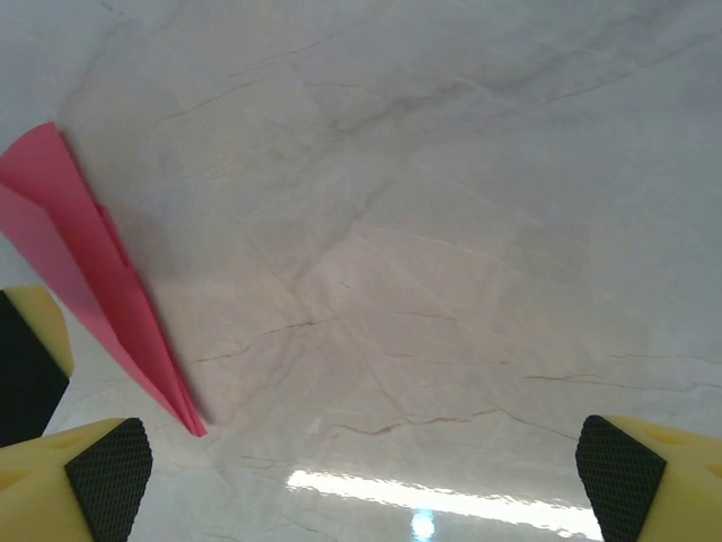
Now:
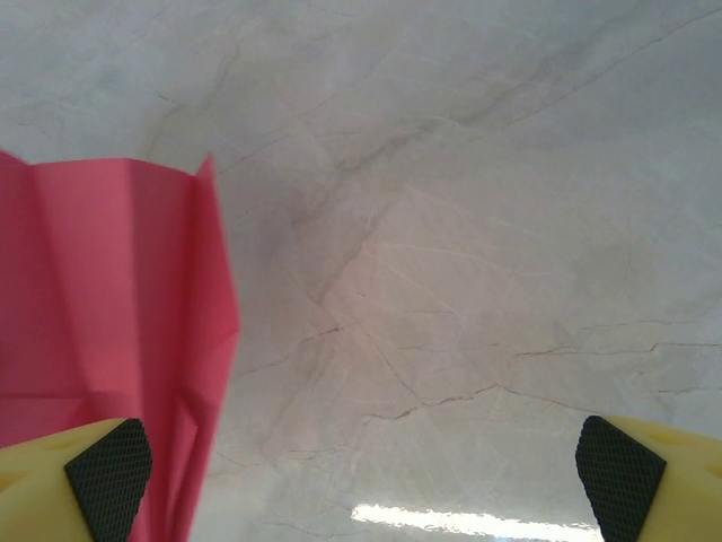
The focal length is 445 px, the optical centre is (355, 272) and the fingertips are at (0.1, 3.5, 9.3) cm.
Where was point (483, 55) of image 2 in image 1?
[531, 8]
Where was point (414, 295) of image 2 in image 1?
[411, 293]
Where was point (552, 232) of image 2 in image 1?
[590, 239]
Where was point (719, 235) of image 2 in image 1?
out of view
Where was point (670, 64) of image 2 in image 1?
out of view
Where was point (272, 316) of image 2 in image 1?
[231, 299]
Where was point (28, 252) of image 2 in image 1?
out of view
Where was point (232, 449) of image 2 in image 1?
[171, 447]
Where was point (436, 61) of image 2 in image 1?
[469, 7]
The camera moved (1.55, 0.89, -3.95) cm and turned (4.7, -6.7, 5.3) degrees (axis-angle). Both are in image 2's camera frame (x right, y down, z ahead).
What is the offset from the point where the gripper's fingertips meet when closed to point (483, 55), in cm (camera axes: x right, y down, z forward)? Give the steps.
Same point in image 1: (531, 8)
Lens distortion: small
With the camera's turn undone = (531, 8) rotated by (-4.7, 6.7, -5.3) degrees = (560, 26)
Shift in x = 560 - 483 = 77 px
Pixels from centre = 560 - 355 = 205 px
Depth = (focal length * move right - pixels from centre * move ahead) / shift = (445 * 1.55 - 205 * (-3.95)) / 77 = (689.75 - (-809.75)) / 77 = 1499.5 / 77 = 19.5 cm
Right of the camera = (x - centre x) * depth / focal length = (483 - 355) * 19.5 / 445 = 5.6 cm
Down from the camera = (y - centre y) * depth / focal length = (55 - 272) * 19.5 / 445 = -9.5 cm
From the fingertips = (right, down, depth) - fingertips = (5.6, -9.5, 19.5) - (0.1, 3.5, 9.3) = (5.5, -13.0, 10.2) cm
Between the fingers? no
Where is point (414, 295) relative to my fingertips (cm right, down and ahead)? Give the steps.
Same point in image 1: (411, 293)
Lens distortion: small
With the camera's turn undone = (411, 293) rotated by (-4.7, 6.7, -5.3) degrees = (469, 323)
Shift in x = 469 - 414 = 55 px
Pixels from centre = 469 - 355 = 114 px
Depth = (focal length * move right - pixels from centre * move ahead) / shift = (445 * 1.55 - 114 * (-3.95)) / 55 = (689.75 - (-450.3)) / 55 = 1140.05 / 55 = 20.7 cm
Right of the camera = (x - centre x) * depth / focal length = (414 - 355) * 20.7 / 445 = 2.7 cm
Down from the camera = (y - centre y) * depth / focal length = (295 - 272) * 20.7 / 445 = 1.1 cm
From the fingertips = (right, down, depth) - fingertips = (2.7, 1.1, 20.7) - (0.1, 3.5, 9.3) = (2.6, -2.4, 11.4) cm
Between the fingers? no
